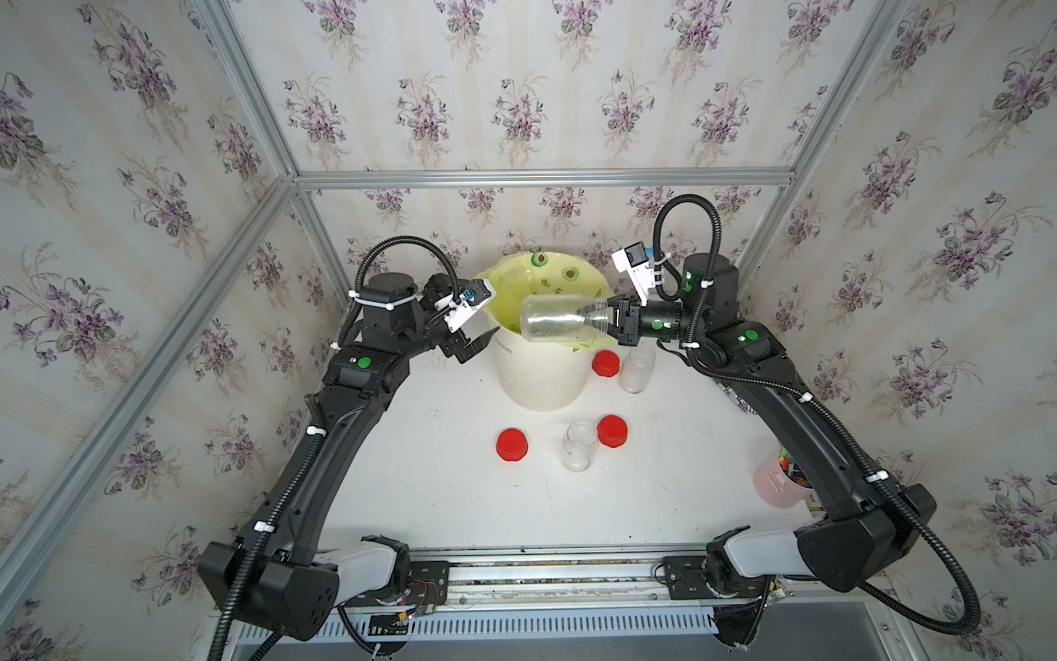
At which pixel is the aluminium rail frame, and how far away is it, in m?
(576, 590), 0.742 m
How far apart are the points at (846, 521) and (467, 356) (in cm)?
51.2
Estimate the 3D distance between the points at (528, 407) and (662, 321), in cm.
49.1
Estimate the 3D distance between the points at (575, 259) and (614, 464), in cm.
46.6
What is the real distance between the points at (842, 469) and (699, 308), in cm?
23.1
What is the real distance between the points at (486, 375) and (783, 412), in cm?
69.4
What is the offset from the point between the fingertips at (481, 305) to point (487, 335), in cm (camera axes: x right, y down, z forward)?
1.6, 5.1, -5.6
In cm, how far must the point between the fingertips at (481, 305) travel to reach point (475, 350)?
10.0
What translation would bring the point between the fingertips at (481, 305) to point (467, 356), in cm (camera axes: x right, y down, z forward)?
-1.7, 8.5, -5.1
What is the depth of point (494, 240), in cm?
114.1
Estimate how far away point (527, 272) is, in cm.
91.8
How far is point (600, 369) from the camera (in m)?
1.04
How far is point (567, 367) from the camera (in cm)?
85.4
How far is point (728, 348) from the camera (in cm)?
50.3
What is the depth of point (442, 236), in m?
1.12
